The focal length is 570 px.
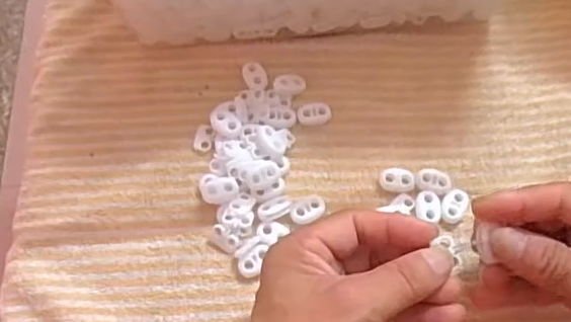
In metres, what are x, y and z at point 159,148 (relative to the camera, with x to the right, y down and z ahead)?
(-0.082, -0.008, 0.372)

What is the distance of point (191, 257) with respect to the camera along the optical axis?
344mm

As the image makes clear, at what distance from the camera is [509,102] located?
39.2cm

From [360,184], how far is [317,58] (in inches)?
3.78

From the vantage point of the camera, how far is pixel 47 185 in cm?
35.9

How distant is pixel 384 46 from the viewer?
0.405 meters

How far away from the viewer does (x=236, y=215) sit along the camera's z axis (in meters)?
0.342

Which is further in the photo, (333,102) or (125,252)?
(333,102)

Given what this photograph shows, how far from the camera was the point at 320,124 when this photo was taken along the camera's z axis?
0.379 metres

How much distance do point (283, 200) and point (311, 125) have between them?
0.190 ft

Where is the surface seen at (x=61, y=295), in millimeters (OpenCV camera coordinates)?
(-130, 78, 329)

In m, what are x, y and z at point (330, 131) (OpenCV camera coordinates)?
(0.030, -0.020, 0.378)

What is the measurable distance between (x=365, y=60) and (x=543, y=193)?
6.37 inches

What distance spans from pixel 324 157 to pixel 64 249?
0.171m

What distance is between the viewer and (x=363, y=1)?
363mm

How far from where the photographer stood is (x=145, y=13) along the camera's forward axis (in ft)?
1.156

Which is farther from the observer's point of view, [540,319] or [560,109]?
[560,109]

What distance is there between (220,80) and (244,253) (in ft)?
0.409

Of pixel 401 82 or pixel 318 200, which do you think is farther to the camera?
pixel 401 82

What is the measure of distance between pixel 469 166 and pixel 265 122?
0.137 metres

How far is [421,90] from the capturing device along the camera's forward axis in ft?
1.280
